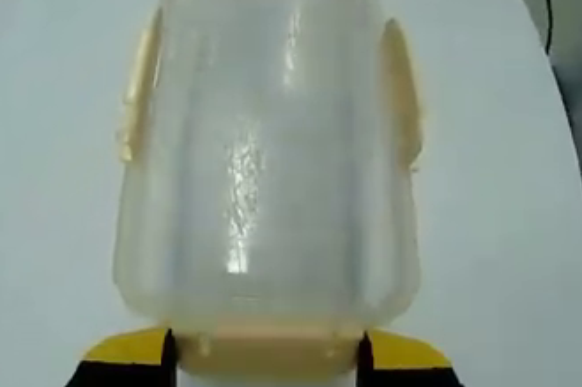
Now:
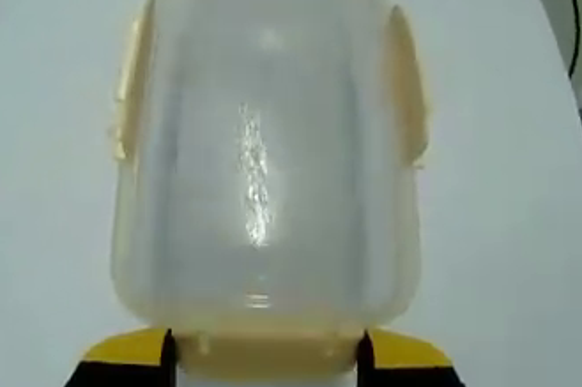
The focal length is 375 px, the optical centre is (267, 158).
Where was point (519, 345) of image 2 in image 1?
[507, 258]
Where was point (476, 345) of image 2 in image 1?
[464, 250]
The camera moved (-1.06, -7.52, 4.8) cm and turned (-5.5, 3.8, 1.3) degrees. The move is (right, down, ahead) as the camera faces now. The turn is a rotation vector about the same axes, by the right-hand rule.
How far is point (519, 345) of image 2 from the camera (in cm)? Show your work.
Match in image 1: (507, 258)
Lens distortion: too large to triangulate
Estimated depth ≈ 17.5 cm
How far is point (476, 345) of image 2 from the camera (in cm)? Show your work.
Match in image 1: (464, 250)
Lens distortion: too large to triangulate
Estimated depth ≈ 17.6 cm
